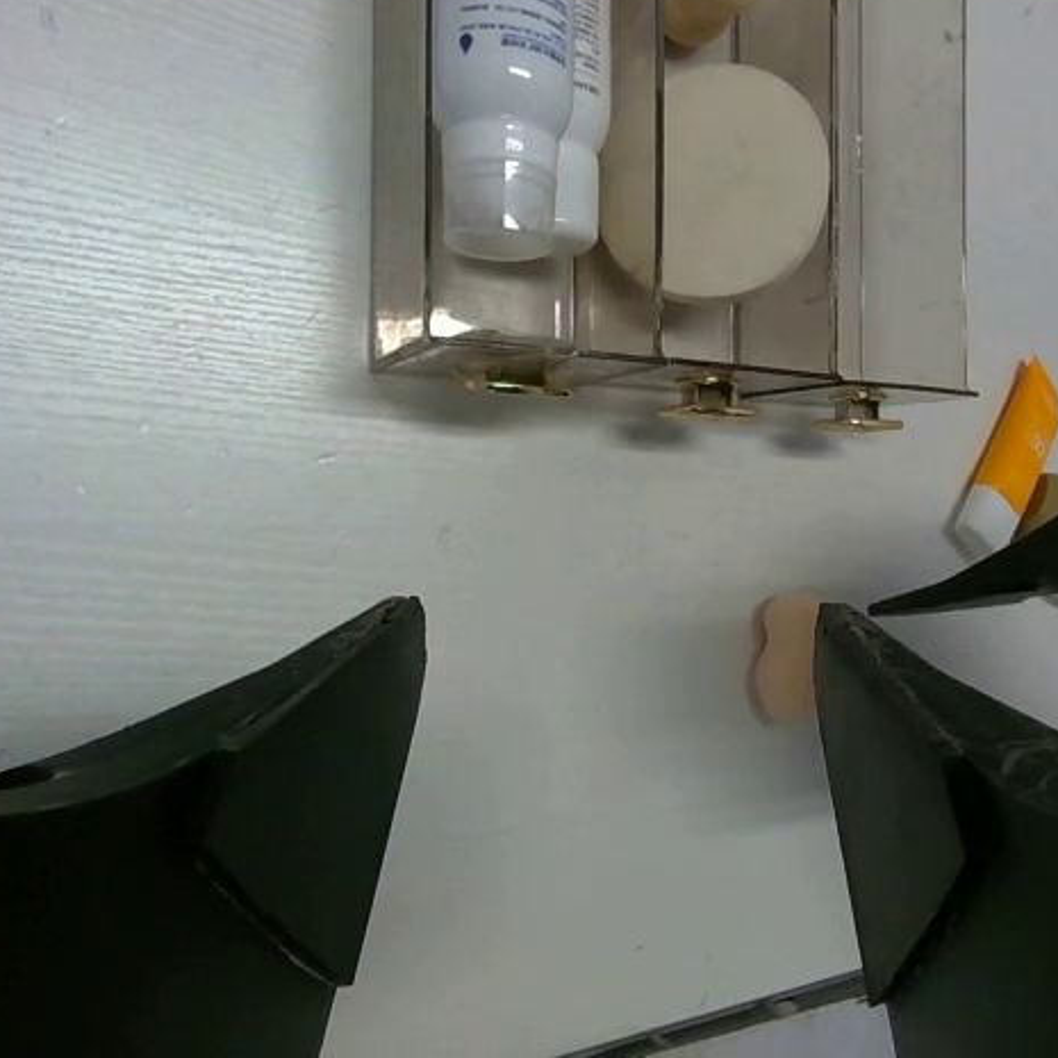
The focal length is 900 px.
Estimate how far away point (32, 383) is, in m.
0.252
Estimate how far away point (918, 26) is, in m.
0.407
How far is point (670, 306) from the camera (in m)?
0.368
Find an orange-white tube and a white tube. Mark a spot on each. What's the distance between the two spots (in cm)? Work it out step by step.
Orange-white tube: pixel (1015, 456), depth ≈ 47.2 cm
White tube: pixel (499, 17), depth ≈ 24.5 cm
Offset across the image ≈ 25.8 cm
Depth offset = 47.2 - 24.5 = 22.7 cm
Total distance = sqrt(offset across the image^2 + depth offset^2) = sqrt(25.8^2 + 22.7^2) = 34.4 cm
